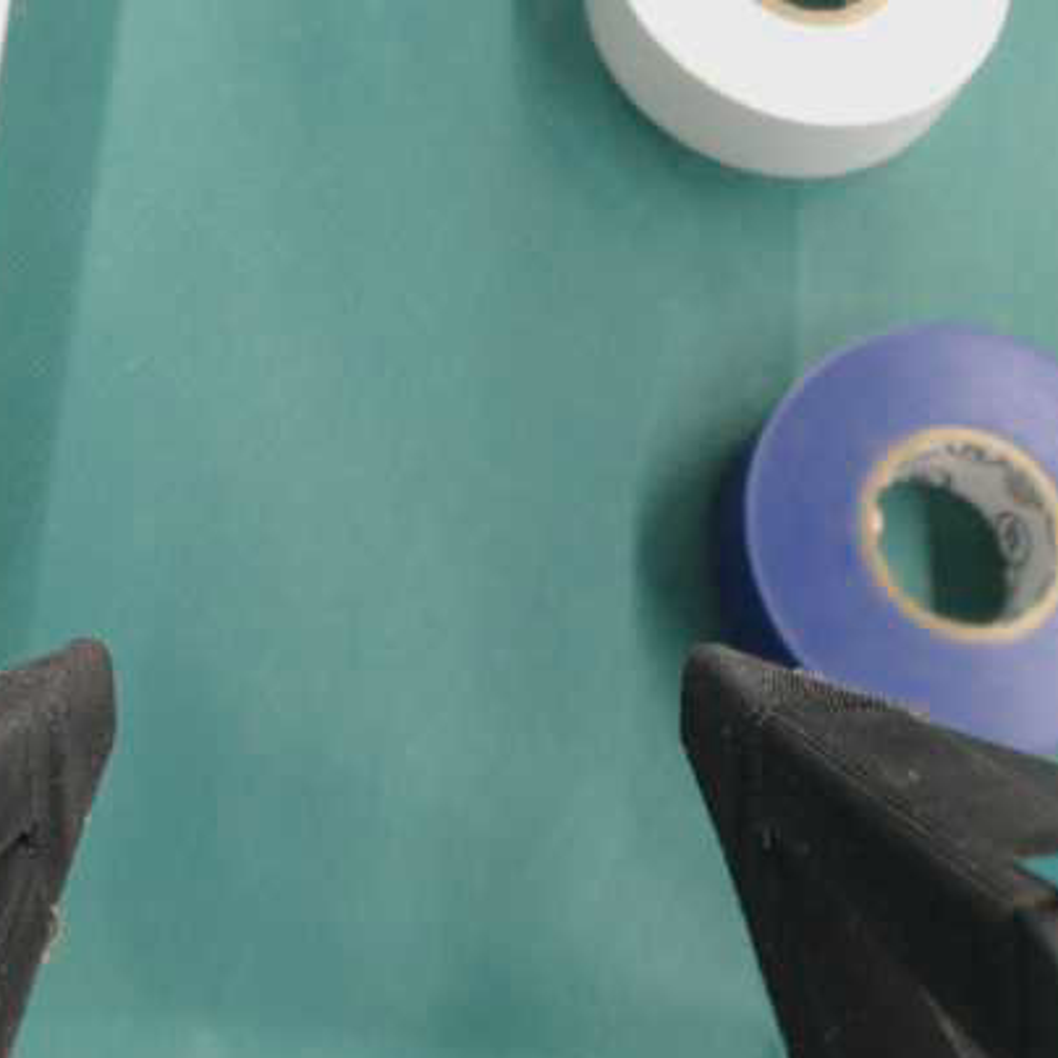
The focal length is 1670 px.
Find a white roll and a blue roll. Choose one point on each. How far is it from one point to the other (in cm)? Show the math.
White roll: at (789, 90), depth ≈ 28.9 cm
Blue roll: at (970, 412), depth ≈ 27.6 cm
Difference across the image ≈ 6.3 cm
Depth difference = 28.9 - 27.6 = 1.3 cm
Total distance = √(difference across the image² + depth difference²) = √(6.3² + 1.3²) = 6.4 cm
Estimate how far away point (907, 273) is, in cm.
30.3
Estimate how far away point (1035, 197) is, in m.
0.311
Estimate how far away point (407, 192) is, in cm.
29.6
